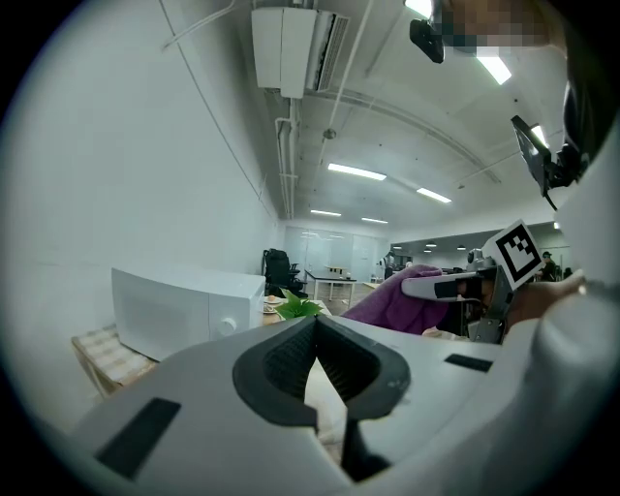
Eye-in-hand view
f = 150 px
Not the pixel distance, the real one: how far is the purple cloth located at 395,302 from the surface at 400,131?
(A) 12 ft (B) 19 ft

A

I'm trying to tell which is farther from the camera, the purple cloth located at 395,302 or the surface at 297,249.
(A) the purple cloth located at 395,302 (B) the surface at 297,249

B

What depth does the camera see the surface at 374,191 at?
(A) 26 ft (B) 16 ft

B

At what distance from the camera does the surface at 220,225 appear?
(A) 2 ft (B) 5 ft (C) 7 ft (D) 3 ft

B

Range to the surface at 280,148?
(A) 10 ft (B) 5 ft (C) 7 ft (D) 3 ft

C

In this image, which is closer: the surface at 400,131 or the surface at 418,201?
(A) the surface at 418,201 (B) the surface at 400,131

B

How far apart, point to point, are the surface at 287,260 and the surface at 220,225?
(A) 12 ft (B) 3 ft (C) 8 ft (D) 5 ft

D

